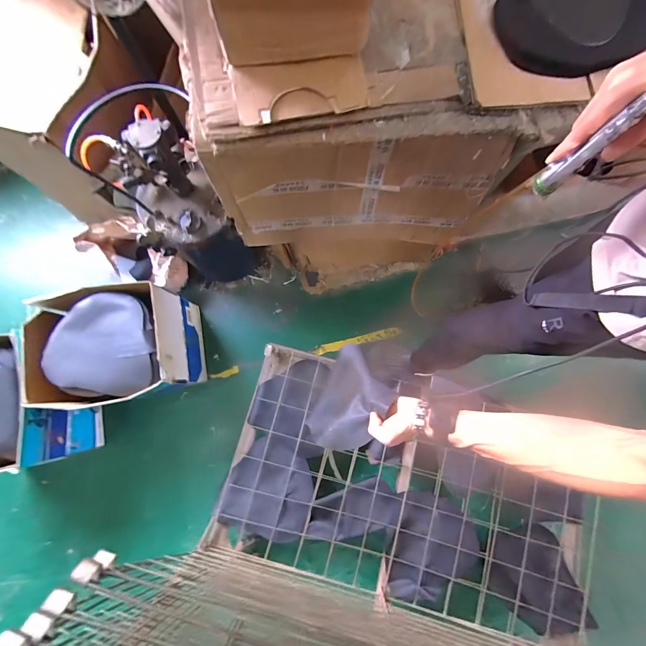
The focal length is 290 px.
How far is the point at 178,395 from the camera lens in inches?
49.94

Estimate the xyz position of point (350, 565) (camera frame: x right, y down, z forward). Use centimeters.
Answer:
(10.2, 90.4, 109.3)

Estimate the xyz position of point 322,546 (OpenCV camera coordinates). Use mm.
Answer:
(-1, 888, 1165)

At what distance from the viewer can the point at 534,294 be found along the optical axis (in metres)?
0.534

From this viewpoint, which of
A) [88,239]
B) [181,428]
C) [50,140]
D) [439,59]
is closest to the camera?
[439,59]

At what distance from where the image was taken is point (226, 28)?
505 mm

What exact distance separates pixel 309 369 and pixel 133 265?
0.853 metres

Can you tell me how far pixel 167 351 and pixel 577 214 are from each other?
1620mm

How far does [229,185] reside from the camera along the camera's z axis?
705mm

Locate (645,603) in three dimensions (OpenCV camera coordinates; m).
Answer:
(1.654, 1.435, 1.504)

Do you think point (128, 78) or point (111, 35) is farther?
point (128, 78)

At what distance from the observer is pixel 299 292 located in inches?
54.05

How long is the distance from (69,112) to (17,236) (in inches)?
38.44

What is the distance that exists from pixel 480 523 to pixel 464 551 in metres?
0.105

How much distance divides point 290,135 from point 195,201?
0.457 meters

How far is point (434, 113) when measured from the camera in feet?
2.007

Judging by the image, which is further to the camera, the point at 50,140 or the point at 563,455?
the point at 50,140

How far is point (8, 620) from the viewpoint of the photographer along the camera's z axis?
3.685ft

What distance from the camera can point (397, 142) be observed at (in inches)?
24.63

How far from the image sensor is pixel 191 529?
116.0 cm

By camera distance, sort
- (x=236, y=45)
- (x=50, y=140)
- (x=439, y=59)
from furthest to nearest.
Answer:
(x=50, y=140)
(x=439, y=59)
(x=236, y=45)

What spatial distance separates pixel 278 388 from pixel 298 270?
54.0 centimetres

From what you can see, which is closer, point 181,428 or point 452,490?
point 452,490
